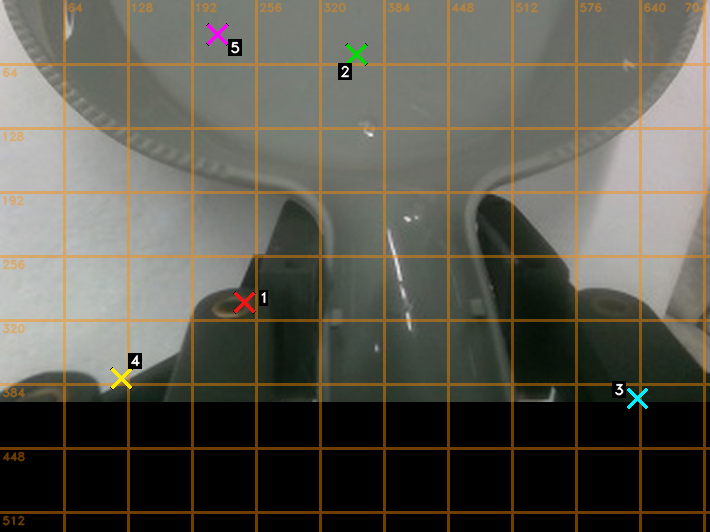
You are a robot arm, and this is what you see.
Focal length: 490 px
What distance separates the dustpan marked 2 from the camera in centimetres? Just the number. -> 12.7
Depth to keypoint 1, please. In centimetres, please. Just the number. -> 7.0
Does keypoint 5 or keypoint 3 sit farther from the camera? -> keypoint 5
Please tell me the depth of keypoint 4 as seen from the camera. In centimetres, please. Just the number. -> 12.3
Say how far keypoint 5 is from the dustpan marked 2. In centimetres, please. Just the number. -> 3.6
